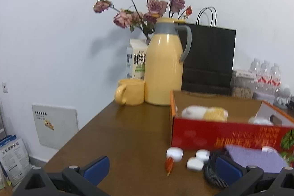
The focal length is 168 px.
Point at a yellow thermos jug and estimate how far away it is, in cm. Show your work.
Position in the image: (164, 66)
Edges: (145, 57), (183, 66)
Apparent size = √((183 - 145)² + (66 - 57)²) = 39 px
Real size ≈ 13.3 cm
Depth = focal length × real size / apparent size = 168 × 13.3 / 39 = 57.3 cm
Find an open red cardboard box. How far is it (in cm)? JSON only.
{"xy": [231, 138], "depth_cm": 30.8}
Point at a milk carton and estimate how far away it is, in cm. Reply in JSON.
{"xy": [137, 60], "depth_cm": 61.4}
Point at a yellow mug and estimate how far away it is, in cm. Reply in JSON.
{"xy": [130, 92], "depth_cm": 54.9}
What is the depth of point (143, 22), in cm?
62.0
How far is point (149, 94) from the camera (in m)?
0.583
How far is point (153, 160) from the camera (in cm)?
29.2
